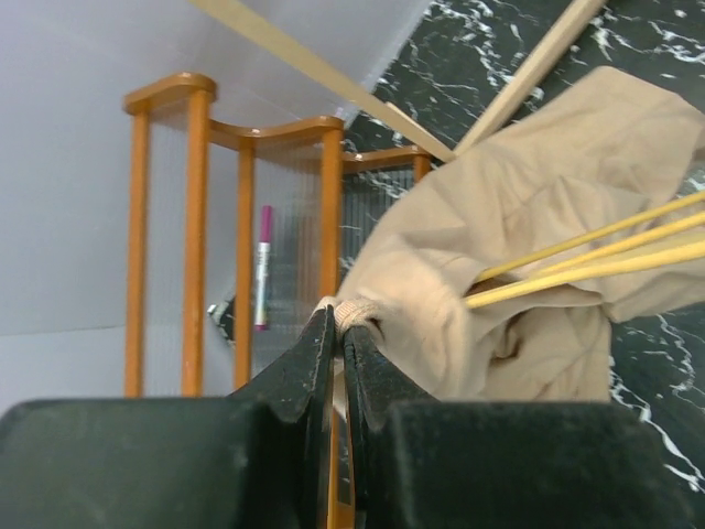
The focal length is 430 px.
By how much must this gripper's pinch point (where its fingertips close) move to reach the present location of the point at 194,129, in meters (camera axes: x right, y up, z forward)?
(-0.122, 0.133, 0.205)

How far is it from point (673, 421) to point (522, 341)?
156mm

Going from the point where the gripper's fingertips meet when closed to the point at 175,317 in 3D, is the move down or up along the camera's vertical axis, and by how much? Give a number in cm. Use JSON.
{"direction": "down", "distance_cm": 2.4}

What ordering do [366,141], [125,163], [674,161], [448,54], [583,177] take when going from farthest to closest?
[366,141] → [448,54] → [125,163] → [583,177] → [674,161]

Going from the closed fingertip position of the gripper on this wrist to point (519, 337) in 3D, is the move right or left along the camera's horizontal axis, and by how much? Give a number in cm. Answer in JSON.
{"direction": "right", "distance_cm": 17.6}

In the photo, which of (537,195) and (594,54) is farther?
(594,54)

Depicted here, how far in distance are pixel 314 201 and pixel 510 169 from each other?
206mm

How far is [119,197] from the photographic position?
515mm

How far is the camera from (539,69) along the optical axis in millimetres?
462

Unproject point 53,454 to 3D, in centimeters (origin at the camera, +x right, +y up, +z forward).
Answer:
(-2.1, -1.4, 3.1)

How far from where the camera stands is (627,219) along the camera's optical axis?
12.69 inches

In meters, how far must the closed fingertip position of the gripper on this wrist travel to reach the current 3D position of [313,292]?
0.31

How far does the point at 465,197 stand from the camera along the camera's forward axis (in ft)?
1.37

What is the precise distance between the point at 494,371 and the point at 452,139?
284 mm

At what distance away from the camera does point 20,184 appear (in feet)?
1.44

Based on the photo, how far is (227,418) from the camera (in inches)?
1.29

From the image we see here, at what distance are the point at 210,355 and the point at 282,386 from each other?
710 millimetres

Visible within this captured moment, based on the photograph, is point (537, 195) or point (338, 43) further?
point (338, 43)

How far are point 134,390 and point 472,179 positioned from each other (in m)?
0.38

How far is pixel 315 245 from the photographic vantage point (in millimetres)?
463

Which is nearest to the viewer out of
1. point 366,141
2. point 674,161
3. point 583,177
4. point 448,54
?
point 674,161

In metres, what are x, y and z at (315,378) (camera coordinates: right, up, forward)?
(-0.006, -0.022, 0.087)

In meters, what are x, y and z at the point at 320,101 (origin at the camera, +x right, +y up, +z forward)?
(-0.034, 0.228, 0.595)

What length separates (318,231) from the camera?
46.0 centimetres

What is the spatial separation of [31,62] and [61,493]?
472 millimetres

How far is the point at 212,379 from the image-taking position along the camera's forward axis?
706mm

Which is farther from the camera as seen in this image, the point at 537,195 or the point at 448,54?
the point at 448,54
